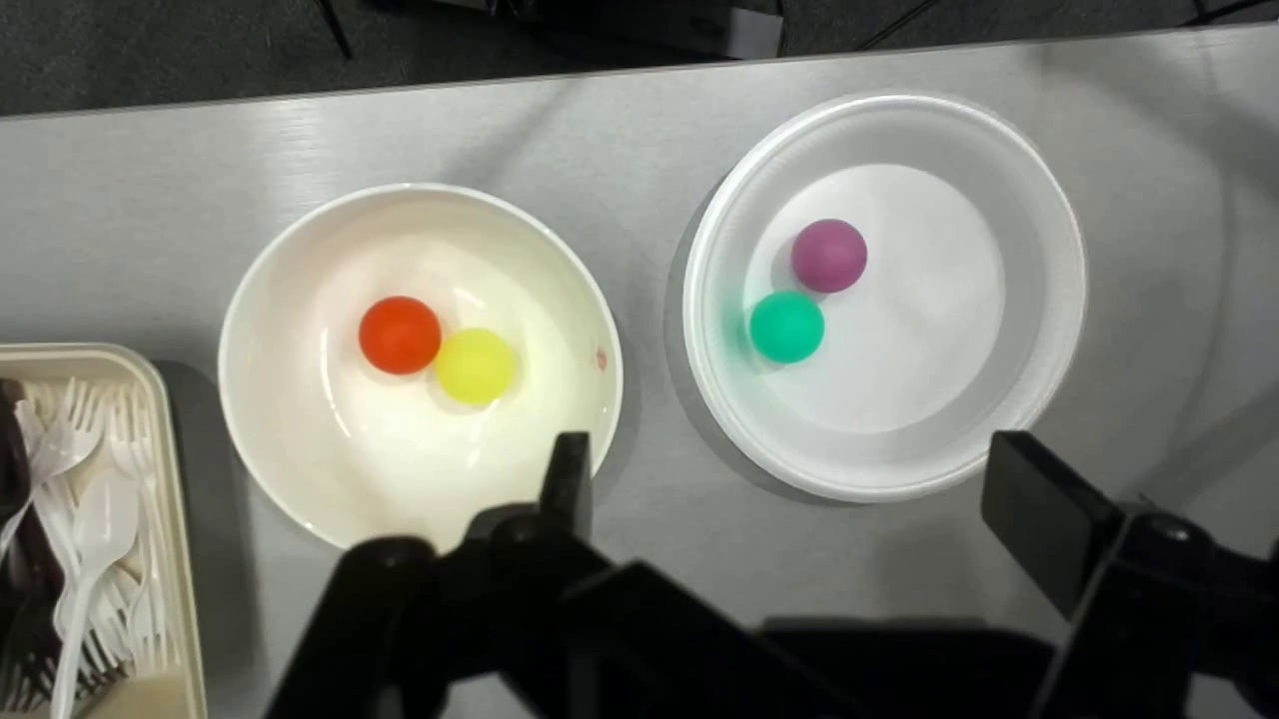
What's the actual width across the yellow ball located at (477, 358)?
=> about 0.039 m
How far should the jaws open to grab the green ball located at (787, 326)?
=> about 0.039 m
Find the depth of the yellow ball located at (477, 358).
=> about 0.367 m
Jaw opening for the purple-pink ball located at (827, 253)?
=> about 0.039 m
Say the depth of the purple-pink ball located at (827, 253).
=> about 0.385 m
